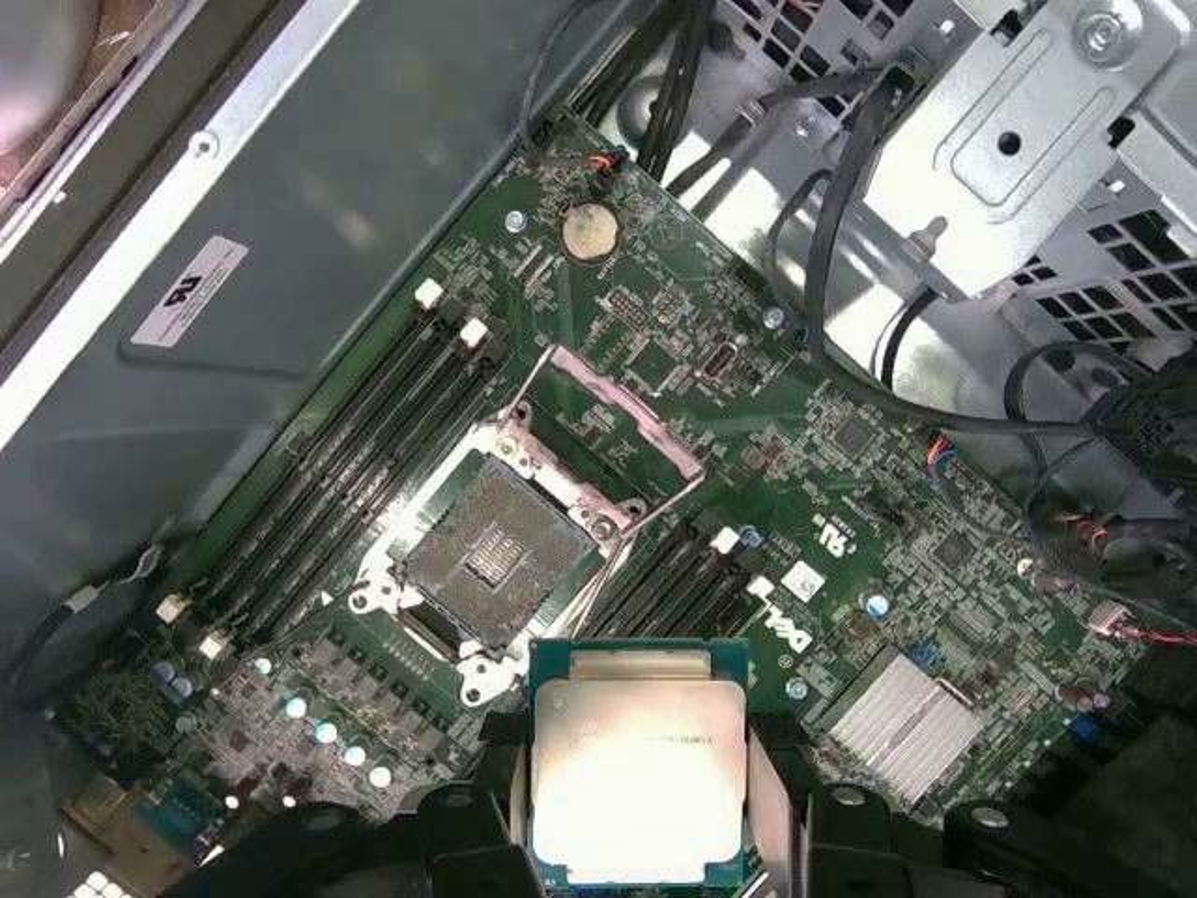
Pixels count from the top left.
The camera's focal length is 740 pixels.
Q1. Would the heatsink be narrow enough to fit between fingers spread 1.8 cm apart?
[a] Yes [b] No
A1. [b]

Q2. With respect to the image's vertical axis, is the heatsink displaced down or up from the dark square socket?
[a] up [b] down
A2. [b]

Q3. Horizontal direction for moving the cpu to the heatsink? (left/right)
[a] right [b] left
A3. [a]

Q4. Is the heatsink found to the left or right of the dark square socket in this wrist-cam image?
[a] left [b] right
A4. [b]

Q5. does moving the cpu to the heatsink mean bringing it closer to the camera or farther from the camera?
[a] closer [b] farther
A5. [b]

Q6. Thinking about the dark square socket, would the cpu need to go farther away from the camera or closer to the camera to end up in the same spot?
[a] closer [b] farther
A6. [b]

